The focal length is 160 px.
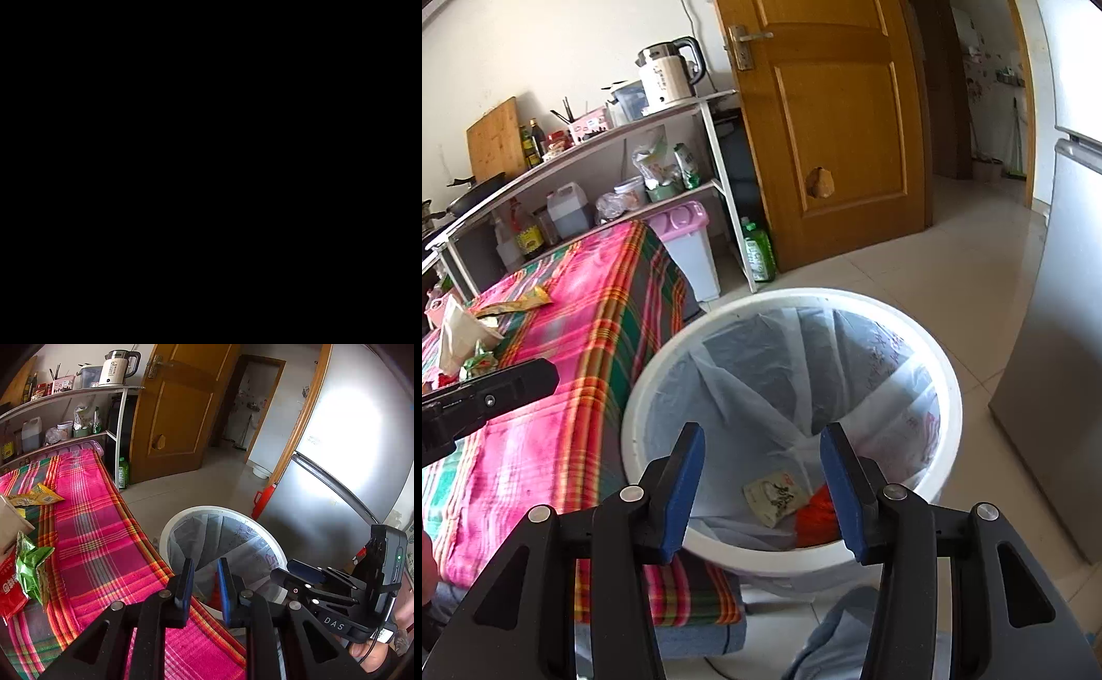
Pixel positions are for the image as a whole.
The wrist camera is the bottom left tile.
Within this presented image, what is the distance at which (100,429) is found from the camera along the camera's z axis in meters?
0.809

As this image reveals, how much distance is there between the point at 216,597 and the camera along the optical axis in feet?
1.119

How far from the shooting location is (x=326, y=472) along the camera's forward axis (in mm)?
444

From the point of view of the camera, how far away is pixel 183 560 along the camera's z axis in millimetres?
363

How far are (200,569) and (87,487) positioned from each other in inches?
13.08

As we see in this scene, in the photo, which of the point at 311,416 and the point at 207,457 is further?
the point at 207,457

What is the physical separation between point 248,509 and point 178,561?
112.9cm

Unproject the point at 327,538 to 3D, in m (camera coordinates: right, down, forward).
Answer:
(0.494, 0.066, 0.495)

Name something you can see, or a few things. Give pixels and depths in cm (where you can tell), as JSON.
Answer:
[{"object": "beige paper bag", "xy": [10, 525]}, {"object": "plaid tablecloth", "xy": [103, 540], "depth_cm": 16.0}]

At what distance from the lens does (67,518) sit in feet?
0.516

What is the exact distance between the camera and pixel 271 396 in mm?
1653

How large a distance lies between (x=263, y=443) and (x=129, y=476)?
196.6 centimetres

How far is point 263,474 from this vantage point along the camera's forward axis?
81.62 inches

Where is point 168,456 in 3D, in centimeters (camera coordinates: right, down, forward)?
(-29.6, -54.1, 121.5)

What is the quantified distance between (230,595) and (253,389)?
378.8cm

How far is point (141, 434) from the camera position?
0.897 metres

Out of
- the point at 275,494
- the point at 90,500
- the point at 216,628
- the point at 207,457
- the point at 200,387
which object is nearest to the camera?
the point at 216,628

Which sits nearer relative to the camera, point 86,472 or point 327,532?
point 86,472
